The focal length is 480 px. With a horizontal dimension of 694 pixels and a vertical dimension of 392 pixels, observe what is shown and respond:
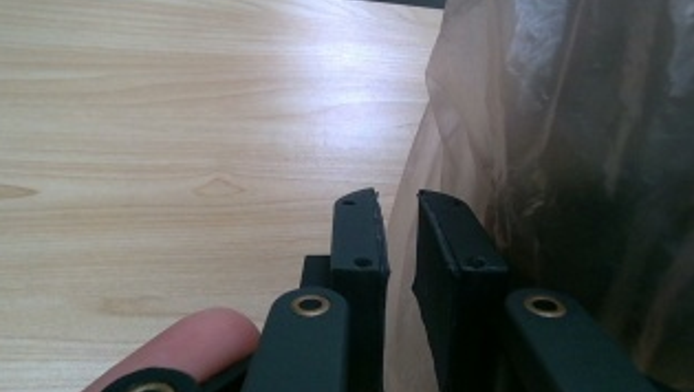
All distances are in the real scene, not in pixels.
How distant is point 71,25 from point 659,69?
0.295 metres

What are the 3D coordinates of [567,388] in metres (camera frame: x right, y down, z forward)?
(0.025, 0.022, 0.054)

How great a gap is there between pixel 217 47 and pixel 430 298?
9.38 inches

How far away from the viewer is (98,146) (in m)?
0.217

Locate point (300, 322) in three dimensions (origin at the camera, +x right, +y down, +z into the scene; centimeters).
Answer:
(-0.7, 1.8, 6.8)

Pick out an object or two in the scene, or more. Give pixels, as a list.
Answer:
- bag (637, 159)

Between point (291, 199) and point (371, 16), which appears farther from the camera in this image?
point (371, 16)

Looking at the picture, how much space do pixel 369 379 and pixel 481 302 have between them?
0.077 ft

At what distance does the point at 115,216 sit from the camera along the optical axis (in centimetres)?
19.4

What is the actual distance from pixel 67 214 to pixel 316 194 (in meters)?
0.103

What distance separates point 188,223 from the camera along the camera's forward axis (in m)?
0.199

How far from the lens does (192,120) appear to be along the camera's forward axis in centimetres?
23.9

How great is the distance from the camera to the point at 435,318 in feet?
0.285

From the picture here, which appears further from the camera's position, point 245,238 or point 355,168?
point 355,168

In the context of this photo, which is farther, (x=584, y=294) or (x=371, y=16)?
(x=371, y=16)

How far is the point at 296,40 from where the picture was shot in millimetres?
302

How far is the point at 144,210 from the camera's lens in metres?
0.199

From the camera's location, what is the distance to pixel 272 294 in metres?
0.184
